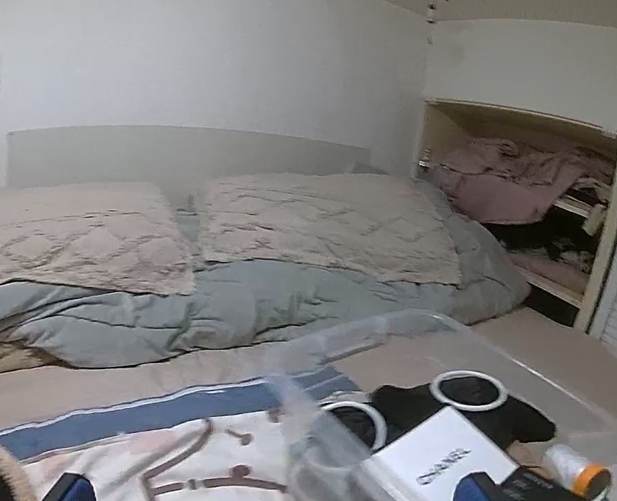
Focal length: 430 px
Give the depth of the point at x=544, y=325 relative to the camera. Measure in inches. 42.8 in.
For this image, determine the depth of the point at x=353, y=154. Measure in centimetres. 145.5 cm.
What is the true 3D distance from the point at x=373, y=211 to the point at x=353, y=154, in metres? 0.430 m.
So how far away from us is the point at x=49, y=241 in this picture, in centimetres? 68.4 cm.
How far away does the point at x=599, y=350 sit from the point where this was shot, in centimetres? 96.4 cm.
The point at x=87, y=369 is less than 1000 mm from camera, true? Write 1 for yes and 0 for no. 1
